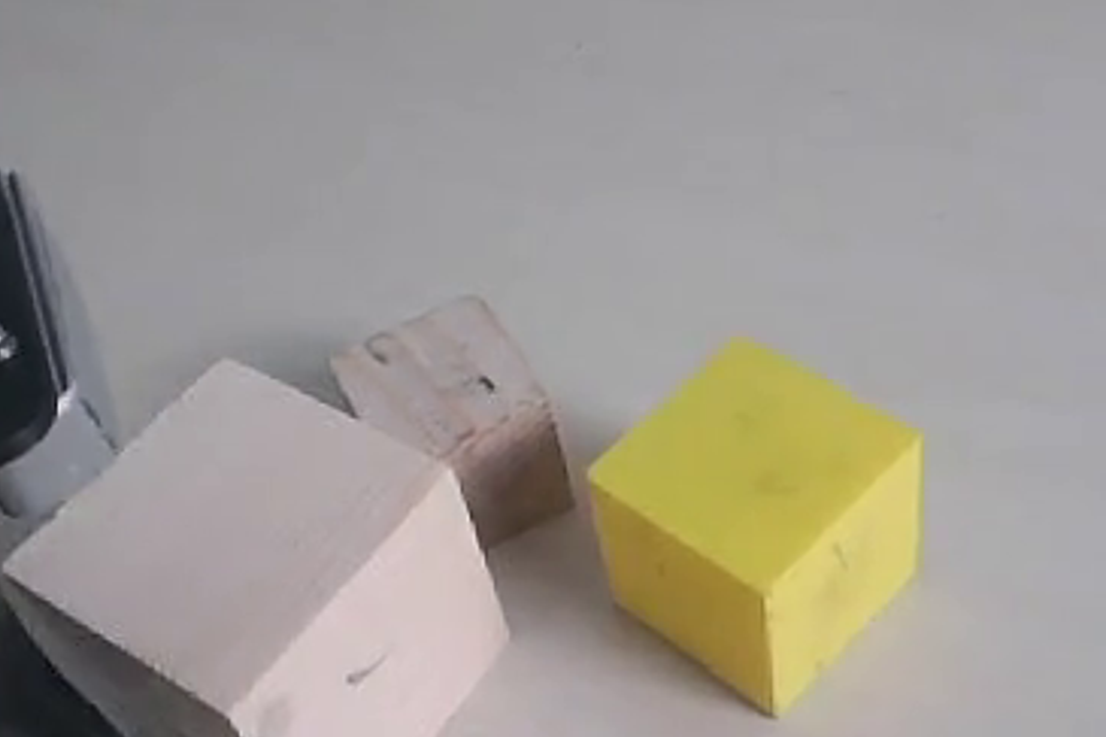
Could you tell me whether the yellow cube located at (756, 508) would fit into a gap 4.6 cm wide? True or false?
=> false
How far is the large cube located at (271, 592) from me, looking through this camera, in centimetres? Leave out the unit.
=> 34.6
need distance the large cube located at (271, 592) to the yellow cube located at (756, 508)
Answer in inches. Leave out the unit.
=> 4.6
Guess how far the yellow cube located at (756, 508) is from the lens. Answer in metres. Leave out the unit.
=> 0.359
